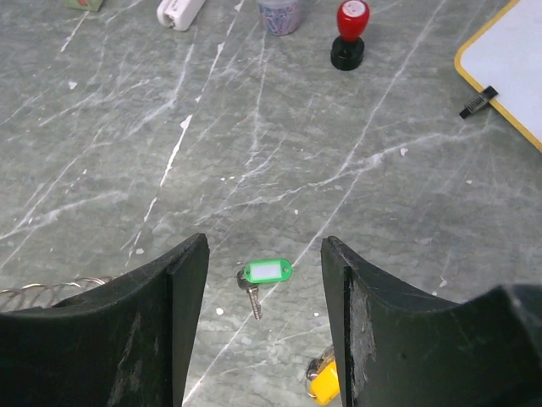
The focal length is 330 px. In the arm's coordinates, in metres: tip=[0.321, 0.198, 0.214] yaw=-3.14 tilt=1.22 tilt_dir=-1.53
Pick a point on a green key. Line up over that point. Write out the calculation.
Green key: pixel (260, 271)
Where the gripper would land: (294, 283)
Gap right in the picture ≈ -0.035 m
Gap up in the picture ≈ 0.012 m
Picture right, in the arm's axes = (cos(yaw), sin(yaw)) = (cos(-3.14), sin(-3.14)) = (-1.000, -0.002)
Picture up, in the arm's axes = (-sin(yaw), cos(yaw)) = (0.002, -1.000)
Move = gap right × picture right + gap up × picture up = -0.035 × (-1.000, -0.002) + 0.012 × (0.002, -1.000) = (0.035, -0.012) m
Target = tip + move = (0.321, 0.198) + (0.035, -0.012) = (0.356, 0.186) m
Distance to move = √(0.035² + (-0.012)²) = 0.037 m
Lined up before the move (within 0.02 m)? 0.037 ≥ 0.02, so no
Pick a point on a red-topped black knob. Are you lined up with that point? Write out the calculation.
Red-topped black knob: pixel (345, 51)
Where the gripper would land: (294, 283)
Gap right in the picture ≈ 0.065 m
Gap up in the picture ≈ 0.270 m
Picture right, in the arm's axes = (cos(yaw), sin(yaw)) = (cos(-3.14), sin(-3.14)) = (-1.000, -0.002)
Picture up, in the arm's axes = (-sin(yaw), cos(yaw)) = (0.002, -1.000)
Move = gap right × picture right + gap up × picture up = 0.065 × (-1.000, -0.002) + 0.270 × (0.002, -1.000) = (-0.064, -0.270) m
Target = tip + move = (0.321, 0.198) + (-0.064, -0.270) = (0.257, -0.072) m
Distance to move = √((-0.064)² + (-0.270)²) = 0.277 m
Lined up (within 0.02 m)? 0.277 ≥ 0.02, so no
